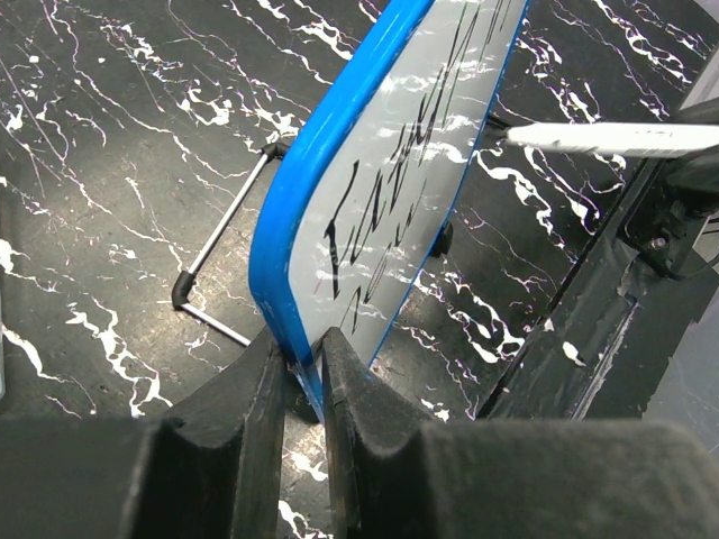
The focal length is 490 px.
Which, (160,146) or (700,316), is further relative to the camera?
(700,316)

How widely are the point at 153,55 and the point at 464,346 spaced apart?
349 mm

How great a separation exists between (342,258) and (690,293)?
50.4 cm

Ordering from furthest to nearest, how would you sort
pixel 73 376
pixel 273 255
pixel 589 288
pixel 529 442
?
pixel 589 288 > pixel 73 376 > pixel 273 255 > pixel 529 442

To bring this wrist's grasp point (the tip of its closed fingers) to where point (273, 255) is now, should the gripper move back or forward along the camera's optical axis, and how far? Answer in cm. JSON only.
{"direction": "back", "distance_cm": 7.0}

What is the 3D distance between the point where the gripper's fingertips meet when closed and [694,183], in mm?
147

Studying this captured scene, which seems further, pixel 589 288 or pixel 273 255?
pixel 589 288

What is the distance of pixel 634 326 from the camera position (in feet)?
1.545

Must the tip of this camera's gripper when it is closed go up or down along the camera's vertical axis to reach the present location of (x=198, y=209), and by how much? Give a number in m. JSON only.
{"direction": "up", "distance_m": 0.065}

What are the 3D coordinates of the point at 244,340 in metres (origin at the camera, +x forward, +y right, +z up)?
(0.351, -0.085, -0.052)

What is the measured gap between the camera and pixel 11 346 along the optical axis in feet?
0.982

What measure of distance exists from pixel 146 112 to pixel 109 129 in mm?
32

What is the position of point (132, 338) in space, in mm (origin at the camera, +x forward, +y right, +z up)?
(326, -160, -48)

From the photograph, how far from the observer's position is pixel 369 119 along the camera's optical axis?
8.8 cm

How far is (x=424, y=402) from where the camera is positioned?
1.267ft

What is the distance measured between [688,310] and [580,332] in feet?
0.424

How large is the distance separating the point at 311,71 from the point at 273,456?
0.392m

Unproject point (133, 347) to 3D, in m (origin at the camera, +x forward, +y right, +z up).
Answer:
(0.324, -0.158, -0.055)

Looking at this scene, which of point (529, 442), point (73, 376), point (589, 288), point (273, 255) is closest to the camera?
point (529, 442)

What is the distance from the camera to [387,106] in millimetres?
95

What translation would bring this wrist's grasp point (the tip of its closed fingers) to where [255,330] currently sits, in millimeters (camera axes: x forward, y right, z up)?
(208, -60, -26)

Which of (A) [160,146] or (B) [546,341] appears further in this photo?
(B) [546,341]

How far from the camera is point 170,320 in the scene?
33.7 centimetres

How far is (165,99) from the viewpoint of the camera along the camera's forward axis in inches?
14.78

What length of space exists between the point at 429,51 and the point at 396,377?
1.006 ft

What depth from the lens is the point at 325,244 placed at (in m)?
0.099

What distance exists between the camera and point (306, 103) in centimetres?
41.6
